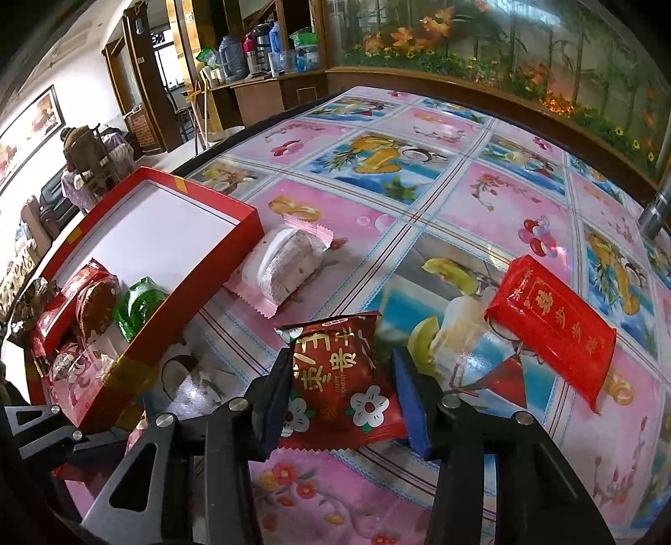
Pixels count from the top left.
### Suppose a sound pulse were emitted from the camera. Which would it hit sooner, the pink packet at (292, 250) or the matching flower-printed red packet at (343, 403)?
Options: the matching flower-printed red packet | the pink packet
the matching flower-printed red packet

### Would a camera move just long enough to touch the pink packet at (292, 250) be too short to touch the matching flower-printed red packet at (343, 403)?
Options: yes | no
no

